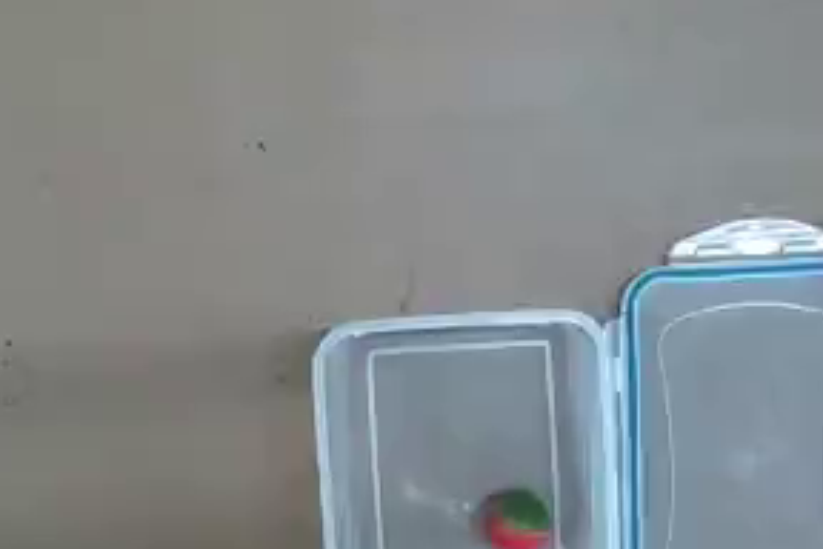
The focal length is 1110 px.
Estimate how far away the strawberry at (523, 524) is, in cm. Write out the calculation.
Physical size ≈ 3.5 cm
Edge pixels: (478, 524), (550, 524)
Apparent size = 550 - 478 = 72 px
Depth = focal length × physical size / apparent size = 1110 × 3.5 / 72 = 54.0 cm
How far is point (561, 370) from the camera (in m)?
0.546
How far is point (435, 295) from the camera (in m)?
0.539
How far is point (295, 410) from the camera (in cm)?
54.5
